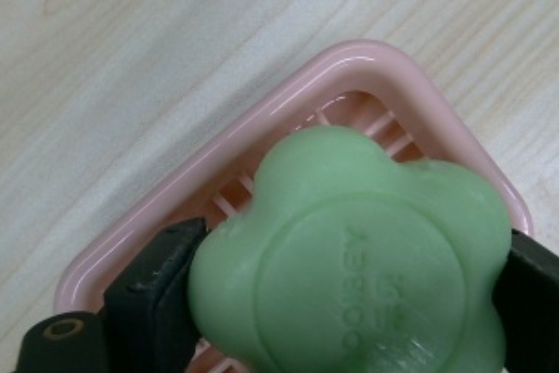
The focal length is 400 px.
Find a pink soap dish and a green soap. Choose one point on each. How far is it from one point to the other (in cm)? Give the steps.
Pink soap dish: pixel (362, 88), depth ≈ 11.7 cm
Green soap: pixel (342, 278), depth ≈ 6.8 cm
Offset across the image ≈ 5.0 cm
Depth offset = 11.7 - 6.8 = 4.9 cm
Total distance = sqrt(offset across the image^2 + depth offset^2) = sqrt(5.0^2 + 4.9^2) = 7.0 cm
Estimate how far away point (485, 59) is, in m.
0.141
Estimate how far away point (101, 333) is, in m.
0.062
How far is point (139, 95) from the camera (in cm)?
13.4
